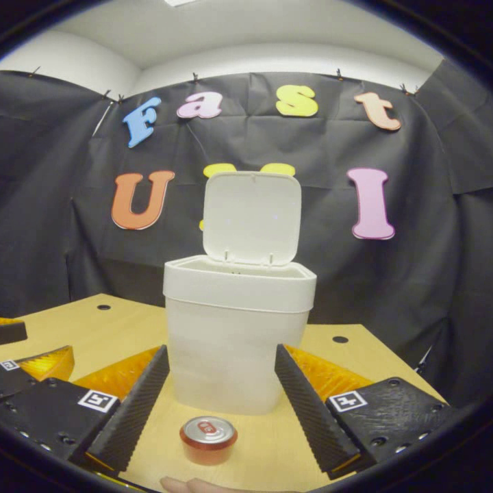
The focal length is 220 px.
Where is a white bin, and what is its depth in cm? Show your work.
Pixel: (239, 292)
Endpoints: (163, 286), (313, 298)
Size in pixels = √((313 − 163)² + (298 − 286)²) = 150 px
Actual size ≈ 18.6 cm
Depth = focal length × actual size ÷ size in pixels = 220 × 18.6 ÷ 150 = 27.3 cm
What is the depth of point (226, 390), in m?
0.272
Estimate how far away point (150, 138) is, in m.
0.875
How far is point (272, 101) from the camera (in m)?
0.735
